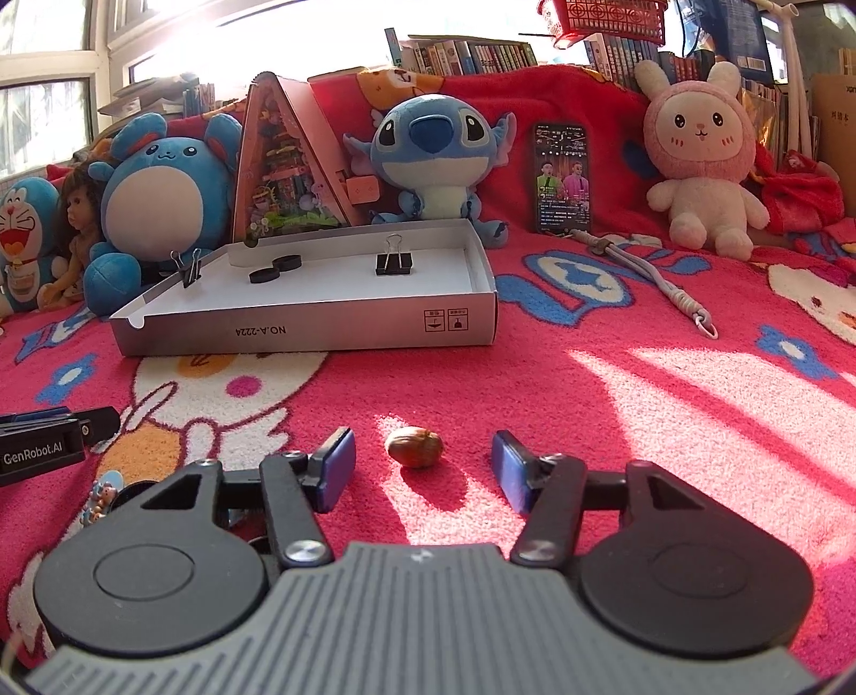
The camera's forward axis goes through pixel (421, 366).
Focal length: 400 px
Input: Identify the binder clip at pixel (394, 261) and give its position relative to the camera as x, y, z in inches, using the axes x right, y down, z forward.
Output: [-1.1, -3.0, 15.1]
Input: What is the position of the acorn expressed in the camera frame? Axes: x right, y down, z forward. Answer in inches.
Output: [-0.1, 1.7, 6.2]
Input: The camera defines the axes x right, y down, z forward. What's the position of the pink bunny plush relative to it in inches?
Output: [13.6, -10.2, 14.1]
